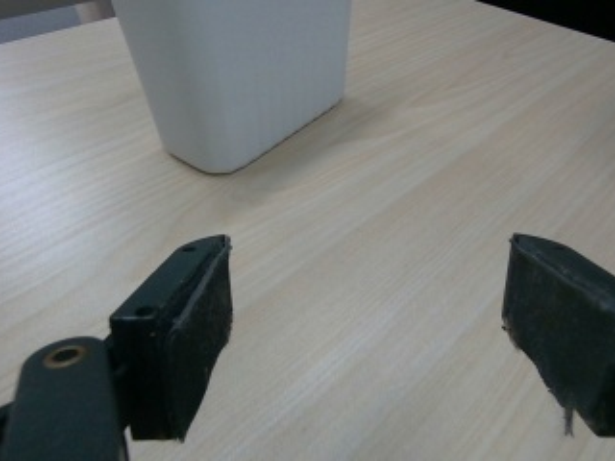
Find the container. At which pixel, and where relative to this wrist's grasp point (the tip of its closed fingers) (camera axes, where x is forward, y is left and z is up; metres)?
(237, 77), offset (0.119, 0.056, 0.091)

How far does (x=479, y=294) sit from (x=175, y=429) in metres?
0.17

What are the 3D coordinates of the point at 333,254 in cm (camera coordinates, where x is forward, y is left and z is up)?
(22.8, -1.5, -1.3)

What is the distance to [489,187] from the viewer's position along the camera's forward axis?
26.5 cm

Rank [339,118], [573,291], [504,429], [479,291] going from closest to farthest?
[573,291] → [504,429] → [479,291] → [339,118]

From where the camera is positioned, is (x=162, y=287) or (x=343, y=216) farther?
(x=343, y=216)

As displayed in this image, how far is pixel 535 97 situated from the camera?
0.35 metres

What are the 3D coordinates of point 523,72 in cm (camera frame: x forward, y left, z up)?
(38.1, -20.6, 15.1)

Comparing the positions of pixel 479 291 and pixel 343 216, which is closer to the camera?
pixel 479 291

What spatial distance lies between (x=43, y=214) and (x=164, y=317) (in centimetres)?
22.7

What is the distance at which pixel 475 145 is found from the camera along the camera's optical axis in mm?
298

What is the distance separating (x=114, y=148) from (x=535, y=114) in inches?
12.76

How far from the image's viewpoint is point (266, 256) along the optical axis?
0.23 meters

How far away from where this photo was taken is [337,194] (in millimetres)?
261

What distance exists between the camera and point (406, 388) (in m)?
0.17

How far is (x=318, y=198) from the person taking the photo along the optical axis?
259mm

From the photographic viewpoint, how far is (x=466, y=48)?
418 millimetres

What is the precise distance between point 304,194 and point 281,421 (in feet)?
0.45
